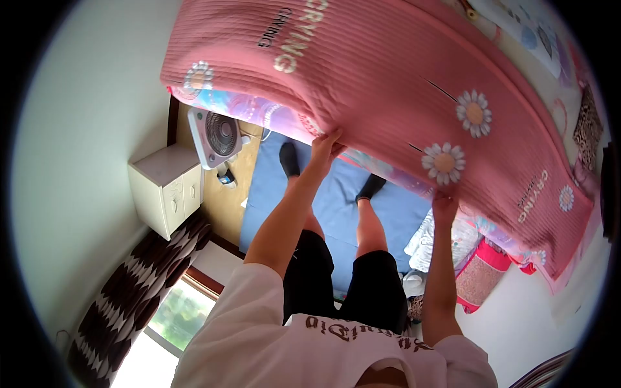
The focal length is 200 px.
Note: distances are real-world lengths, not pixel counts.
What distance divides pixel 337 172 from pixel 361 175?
0.134 meters

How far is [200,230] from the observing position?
1409 millimetres

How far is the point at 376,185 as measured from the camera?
109.3cm

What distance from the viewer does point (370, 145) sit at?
1.781ft

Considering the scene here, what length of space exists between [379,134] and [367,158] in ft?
0.283

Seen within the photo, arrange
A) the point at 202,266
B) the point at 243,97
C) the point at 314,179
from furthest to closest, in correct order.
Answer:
the point at 202,266, the point at 243,97, the point at 314,179

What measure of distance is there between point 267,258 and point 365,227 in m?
0.544

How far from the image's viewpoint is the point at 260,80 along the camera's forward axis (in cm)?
48.7

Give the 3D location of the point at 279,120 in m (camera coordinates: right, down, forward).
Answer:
(-0.105, -0.220, 0.564)

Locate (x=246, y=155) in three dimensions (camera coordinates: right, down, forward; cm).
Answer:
(-42.7, -24.1, 118.9)

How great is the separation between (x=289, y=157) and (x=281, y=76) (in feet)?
1.924

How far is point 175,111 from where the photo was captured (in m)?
1.087

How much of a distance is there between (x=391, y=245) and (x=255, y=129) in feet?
3.757

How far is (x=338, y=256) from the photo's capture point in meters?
1.365

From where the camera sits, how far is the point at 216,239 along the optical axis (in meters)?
1.668

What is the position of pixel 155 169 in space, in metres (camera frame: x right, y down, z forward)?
(-1.126, -0.165, 1.065)

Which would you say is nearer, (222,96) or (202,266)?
(222,96)

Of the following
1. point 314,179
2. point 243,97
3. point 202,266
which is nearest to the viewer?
point 314,179

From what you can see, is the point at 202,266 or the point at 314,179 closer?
the point at 314,179

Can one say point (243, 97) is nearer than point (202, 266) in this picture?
Yes

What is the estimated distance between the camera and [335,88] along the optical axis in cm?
45.8

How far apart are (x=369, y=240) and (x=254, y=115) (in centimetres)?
58.7

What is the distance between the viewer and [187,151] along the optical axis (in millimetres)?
1179
